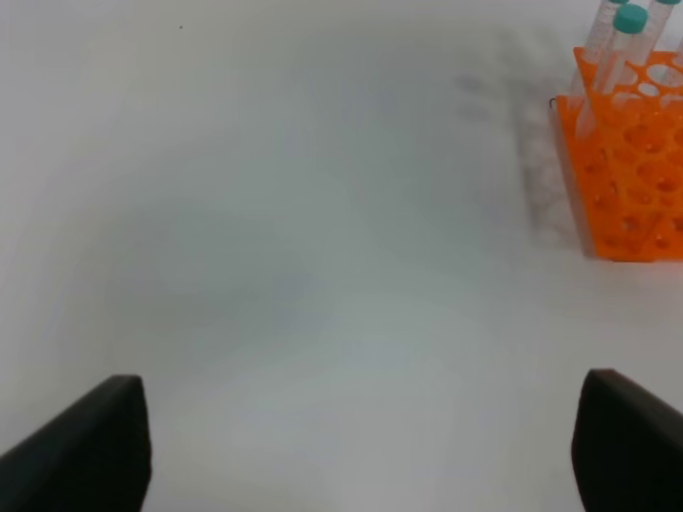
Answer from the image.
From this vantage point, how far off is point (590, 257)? It's 488 mm away.
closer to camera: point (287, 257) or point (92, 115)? Point (287, 257).
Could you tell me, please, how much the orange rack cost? Sorry, the photo can't tell its price.
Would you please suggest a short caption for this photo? Orange tube rack on a pale surface
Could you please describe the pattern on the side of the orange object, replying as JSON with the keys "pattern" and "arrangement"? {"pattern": "round holes", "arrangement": "repeated across the surface"}
